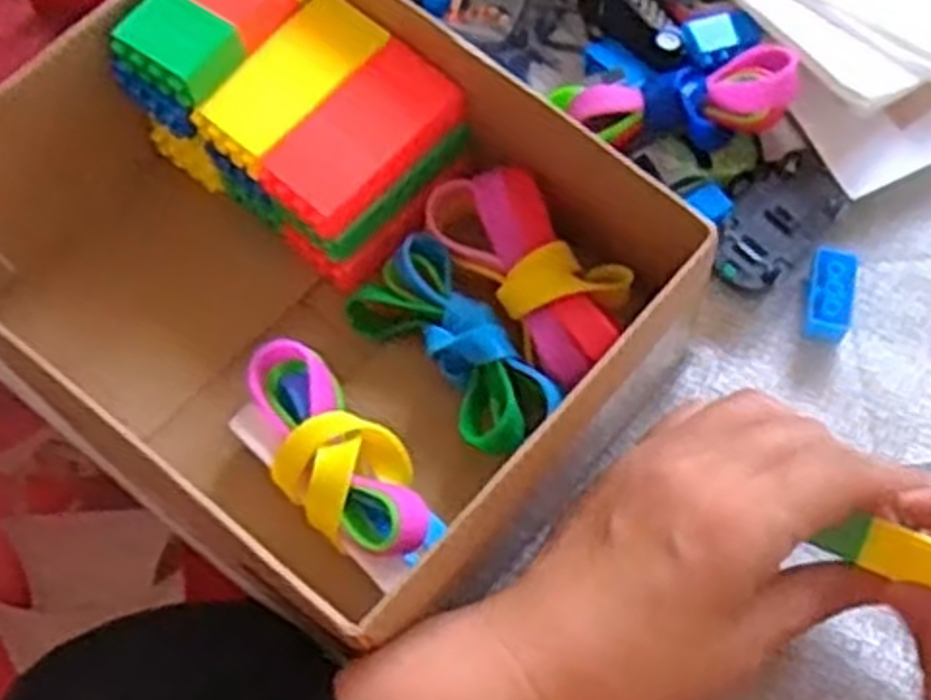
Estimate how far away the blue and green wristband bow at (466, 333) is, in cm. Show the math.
Edges: (381, 269), (536, 430)
Real span: about 7.6 cm
Span in pixels = sqrt((536 - 381)^2 + (430 - 269)^2) = 223 px
Focal length: about 1170 px
Distance = focal length * real span / span in pixels = 1170 * 7.6 / 223 = 39.9 cm
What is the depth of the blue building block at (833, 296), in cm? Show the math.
Edges: (835, 248), (823, 344)
Real span: about 3.6 cm
Span in pixels = sqrt((835 - 823)^2 + (344 - 248)^2) = 97 px
Distance = focal length * real span / span in pixels = 1170 * 3.6 / 97 = 43.4 cm
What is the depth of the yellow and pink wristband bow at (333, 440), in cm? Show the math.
Edges: (248, 363), (431, 549)
Real span: about 8.4 cm
Span in pixels = sqrt((431 - 248)^2 + (549 - 363)^2) = 261 px
Distance = focal length * real span / span in pixels = 1170 * 8.4 / 261 = 37.7 cm
